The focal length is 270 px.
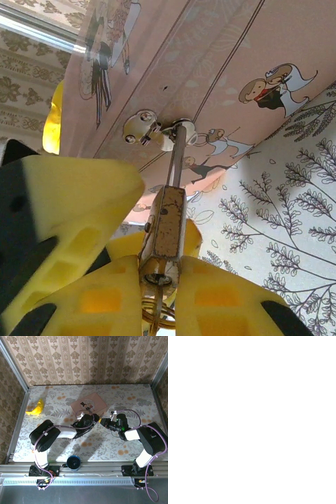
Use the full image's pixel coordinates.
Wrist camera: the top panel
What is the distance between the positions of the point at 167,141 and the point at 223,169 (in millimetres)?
60

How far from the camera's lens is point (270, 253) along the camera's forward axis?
5.68 inches

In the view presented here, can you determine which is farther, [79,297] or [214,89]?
[214,89]

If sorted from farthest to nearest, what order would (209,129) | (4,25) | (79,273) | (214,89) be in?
(4,25)
(209,129)
(214,89)
(79,273)

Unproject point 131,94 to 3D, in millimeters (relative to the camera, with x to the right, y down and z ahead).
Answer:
(-16, -32, 118)

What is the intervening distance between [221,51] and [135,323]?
9.4 centimetres

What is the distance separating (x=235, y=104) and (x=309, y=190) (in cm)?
5.4

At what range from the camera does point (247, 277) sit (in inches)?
6.03

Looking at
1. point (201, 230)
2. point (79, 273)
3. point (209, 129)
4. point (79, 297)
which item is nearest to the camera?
point (79, 297)

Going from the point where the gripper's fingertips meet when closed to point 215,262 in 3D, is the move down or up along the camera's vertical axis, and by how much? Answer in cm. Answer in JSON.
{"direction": "down", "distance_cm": 2.5}

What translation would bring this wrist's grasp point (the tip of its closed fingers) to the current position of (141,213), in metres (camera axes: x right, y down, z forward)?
(-0.015, -0.006, 0.088)

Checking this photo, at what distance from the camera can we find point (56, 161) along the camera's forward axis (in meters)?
0.090

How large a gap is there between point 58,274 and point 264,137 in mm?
126

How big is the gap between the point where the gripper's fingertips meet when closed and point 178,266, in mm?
14

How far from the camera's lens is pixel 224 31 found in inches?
3.82

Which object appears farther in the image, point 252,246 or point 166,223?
point 252,246

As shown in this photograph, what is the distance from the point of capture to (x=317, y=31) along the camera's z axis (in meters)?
0.106

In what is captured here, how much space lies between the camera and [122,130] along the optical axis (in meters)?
0.129

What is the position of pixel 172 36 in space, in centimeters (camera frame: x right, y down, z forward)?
(0.1, -4.8, 9.9)

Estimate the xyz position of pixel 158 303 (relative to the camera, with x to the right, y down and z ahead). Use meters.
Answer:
(-0.003, 0.043, 0.086)

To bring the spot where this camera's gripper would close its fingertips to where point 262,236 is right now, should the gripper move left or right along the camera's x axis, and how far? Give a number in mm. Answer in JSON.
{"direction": "right", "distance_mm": 54}

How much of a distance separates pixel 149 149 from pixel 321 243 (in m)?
0.090

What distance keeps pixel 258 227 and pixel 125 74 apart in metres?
0.107

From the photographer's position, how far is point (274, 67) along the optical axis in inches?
4.57

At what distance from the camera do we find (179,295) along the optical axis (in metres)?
0.071

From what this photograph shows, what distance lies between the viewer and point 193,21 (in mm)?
94

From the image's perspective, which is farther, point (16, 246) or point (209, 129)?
point (209, 129)
